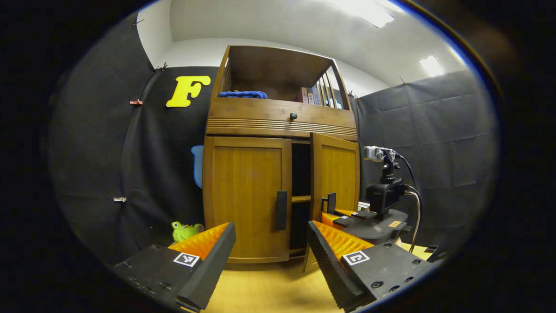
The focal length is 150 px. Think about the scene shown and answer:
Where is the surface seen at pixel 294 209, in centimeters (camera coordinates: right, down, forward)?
(5.9, 20.8, 48.1)

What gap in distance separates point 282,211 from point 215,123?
1.251 feet

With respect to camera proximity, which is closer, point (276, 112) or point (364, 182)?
point (276, 112)

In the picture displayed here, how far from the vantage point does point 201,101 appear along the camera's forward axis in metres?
0.848

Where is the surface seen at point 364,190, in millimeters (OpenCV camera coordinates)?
(814, 364, 1201)

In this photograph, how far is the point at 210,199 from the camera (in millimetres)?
410

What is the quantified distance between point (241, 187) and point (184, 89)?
0.929m

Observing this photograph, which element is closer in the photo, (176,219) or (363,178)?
(176,219)

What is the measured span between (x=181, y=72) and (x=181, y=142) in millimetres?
668

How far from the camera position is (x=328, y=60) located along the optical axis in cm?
67.0

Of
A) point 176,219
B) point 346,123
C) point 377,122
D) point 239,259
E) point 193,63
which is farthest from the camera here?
point 377,122

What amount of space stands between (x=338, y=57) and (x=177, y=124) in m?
2.482

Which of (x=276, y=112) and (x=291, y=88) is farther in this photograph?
(x=291, y=88)

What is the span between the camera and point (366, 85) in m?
1.869

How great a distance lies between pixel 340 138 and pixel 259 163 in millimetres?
319

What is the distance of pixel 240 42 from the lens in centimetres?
126.3

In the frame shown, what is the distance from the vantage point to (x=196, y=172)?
80.2 cm

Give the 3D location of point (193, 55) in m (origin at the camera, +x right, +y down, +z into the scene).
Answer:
(-0.747, -1.048, 0.884)

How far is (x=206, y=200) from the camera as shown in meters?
0.406

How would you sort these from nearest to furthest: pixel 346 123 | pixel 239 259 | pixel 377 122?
1. pixel 239 259
2. pixel 346 123
3. pixel 377 122

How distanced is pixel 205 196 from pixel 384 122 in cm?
148.5

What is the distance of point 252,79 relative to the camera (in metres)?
0.872

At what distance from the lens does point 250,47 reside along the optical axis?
0.582m
